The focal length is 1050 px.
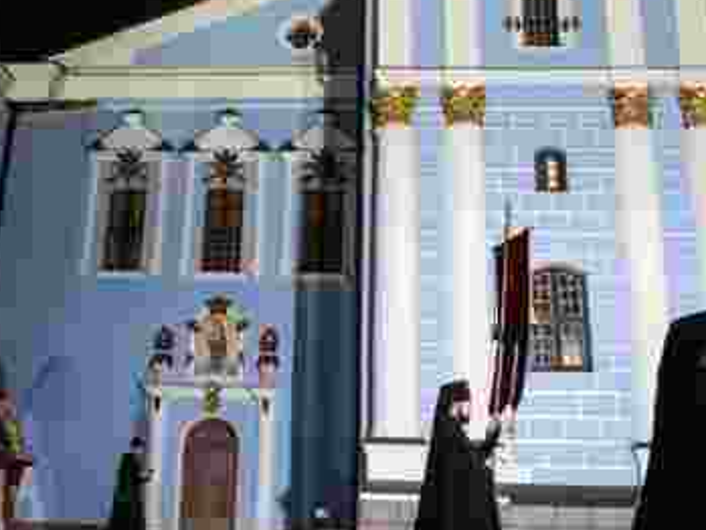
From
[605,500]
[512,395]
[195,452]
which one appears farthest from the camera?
[195,452]

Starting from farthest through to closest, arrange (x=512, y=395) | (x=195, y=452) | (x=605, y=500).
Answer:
(x=195, y=452)
(x=605, y=500)
(x=512, y=395)

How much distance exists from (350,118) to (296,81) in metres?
1.32

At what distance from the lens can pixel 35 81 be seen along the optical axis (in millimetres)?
20210

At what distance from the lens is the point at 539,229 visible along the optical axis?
1701cm

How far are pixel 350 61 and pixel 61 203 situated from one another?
20.7ft

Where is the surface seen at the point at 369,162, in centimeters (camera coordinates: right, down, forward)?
(24, -174, 1776)

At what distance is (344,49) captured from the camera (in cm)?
2071

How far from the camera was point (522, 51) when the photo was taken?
1799cm

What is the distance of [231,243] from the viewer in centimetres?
1956

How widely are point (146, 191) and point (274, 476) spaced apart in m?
5.82

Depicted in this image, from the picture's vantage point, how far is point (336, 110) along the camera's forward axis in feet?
66.5

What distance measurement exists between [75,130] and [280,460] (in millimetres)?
7490

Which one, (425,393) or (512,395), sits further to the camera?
(425,393)

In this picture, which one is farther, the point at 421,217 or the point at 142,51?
the point at 142,51

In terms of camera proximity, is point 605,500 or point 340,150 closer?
point 605,500

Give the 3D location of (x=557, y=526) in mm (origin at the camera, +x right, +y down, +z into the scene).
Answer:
(2716, 3519, 15167)

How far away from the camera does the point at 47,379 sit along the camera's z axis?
18.5 m

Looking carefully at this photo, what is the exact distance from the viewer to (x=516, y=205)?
673 inches

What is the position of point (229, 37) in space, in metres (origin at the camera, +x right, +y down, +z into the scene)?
(-2.52, -4.64, 20.92)

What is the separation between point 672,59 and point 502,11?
9.43 feet

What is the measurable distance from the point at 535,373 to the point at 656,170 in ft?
12.7

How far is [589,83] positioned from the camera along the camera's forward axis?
1775 cm
